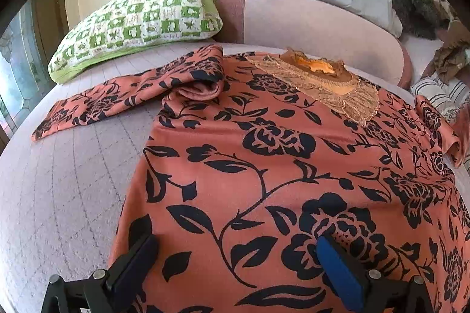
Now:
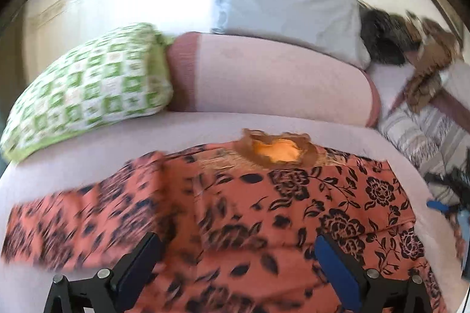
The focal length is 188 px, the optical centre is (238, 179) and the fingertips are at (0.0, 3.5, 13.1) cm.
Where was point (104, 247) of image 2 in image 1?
[160, 88]
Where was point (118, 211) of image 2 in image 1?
[180, 69]
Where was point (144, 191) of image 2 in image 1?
[207, 55]
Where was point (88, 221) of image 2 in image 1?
[144, 84]
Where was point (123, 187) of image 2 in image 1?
[185, 60]
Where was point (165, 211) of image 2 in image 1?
[222, 70]
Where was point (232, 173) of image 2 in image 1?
[277, 69]
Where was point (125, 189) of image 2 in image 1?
[188, 60]
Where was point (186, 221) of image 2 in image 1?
[238, 84]
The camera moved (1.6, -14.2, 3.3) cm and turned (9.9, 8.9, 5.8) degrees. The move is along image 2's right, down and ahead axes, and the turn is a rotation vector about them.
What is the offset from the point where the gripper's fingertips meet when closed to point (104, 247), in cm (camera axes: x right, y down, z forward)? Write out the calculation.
Match in image 1: (160, 88)
Lens distortion: too large to triangulate
Depth: about 15.5 cm
Right of the camera: about -14.5 cm
Down from the camera: about 7.4 cm
Offset = (right, down, depth) - fingertips = (-14.5, 7.4, 15.5) - (0.0, 3.5, 13.1) = (-14.5, 3.9, 2.4) cm
Between the fingers? no
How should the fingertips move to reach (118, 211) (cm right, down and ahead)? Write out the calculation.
Match in image 1: (180, 69)
Lens distortion: too large to triangulate
Depth: about 19.3 cm
Right of the camera: about -14.7 cm
Down from the camera: about 3.8 cm
Offset = (right, down, depth) - fingertips = (-14.7, 3.8, 19.3) - (0.0, 3.5, 13.1) = (-14.7, 0.3, 6.2) cm
Between the fingers? no
